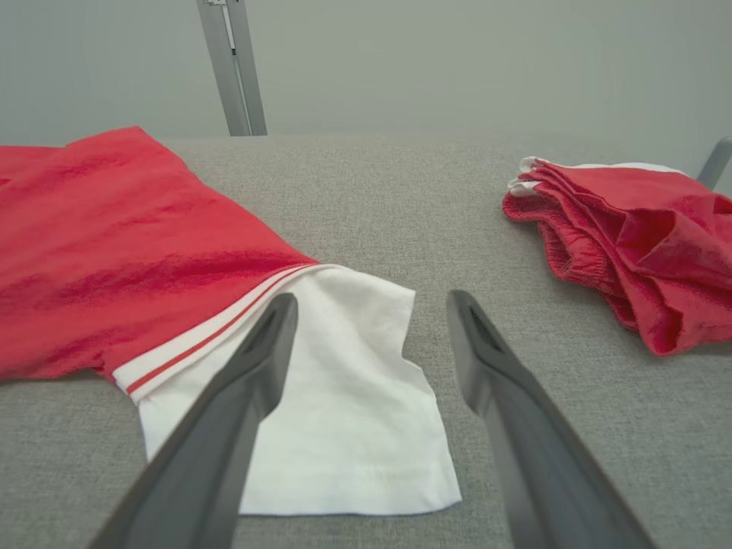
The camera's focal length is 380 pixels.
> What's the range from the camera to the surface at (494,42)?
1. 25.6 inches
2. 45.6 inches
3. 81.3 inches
1
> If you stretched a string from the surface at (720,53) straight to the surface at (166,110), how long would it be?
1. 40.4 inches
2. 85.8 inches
1
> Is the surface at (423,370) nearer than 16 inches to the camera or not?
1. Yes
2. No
1
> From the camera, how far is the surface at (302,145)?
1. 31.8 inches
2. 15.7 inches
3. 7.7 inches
2
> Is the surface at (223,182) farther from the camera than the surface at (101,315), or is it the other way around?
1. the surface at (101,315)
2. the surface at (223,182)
2
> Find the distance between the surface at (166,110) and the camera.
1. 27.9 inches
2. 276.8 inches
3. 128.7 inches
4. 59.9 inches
1
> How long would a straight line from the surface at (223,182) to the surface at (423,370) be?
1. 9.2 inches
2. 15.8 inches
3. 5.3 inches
1
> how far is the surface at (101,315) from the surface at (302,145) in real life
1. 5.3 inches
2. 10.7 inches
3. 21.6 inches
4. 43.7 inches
2
